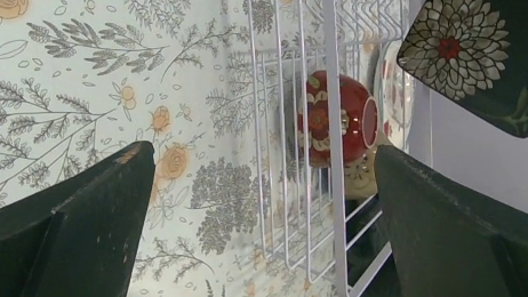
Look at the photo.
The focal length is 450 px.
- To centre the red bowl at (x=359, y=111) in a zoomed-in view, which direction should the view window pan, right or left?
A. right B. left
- A
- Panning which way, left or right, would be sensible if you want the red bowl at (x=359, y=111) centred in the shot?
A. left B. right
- B
